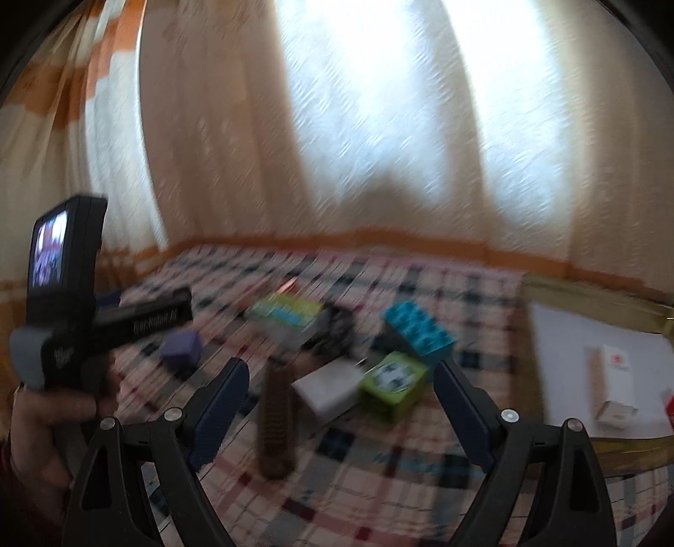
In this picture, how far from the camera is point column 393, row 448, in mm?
146 mm
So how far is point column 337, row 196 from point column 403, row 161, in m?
0.115 m
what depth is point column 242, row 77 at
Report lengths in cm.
30.2 cm
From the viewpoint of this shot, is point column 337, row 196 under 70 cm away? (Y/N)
Y
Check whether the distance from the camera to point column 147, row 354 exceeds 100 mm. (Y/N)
Y
